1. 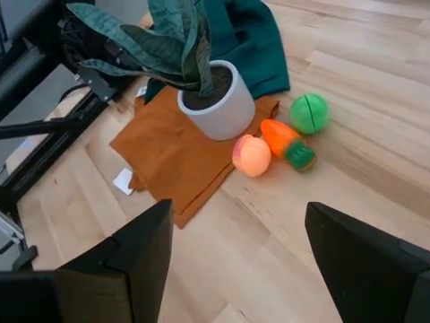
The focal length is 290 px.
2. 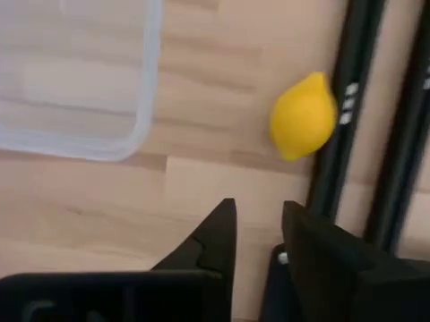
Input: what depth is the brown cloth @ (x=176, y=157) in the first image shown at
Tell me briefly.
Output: Approximately 46.5 centimetres.
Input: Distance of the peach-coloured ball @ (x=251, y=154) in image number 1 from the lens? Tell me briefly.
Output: It's about 36.3 centimetres away.
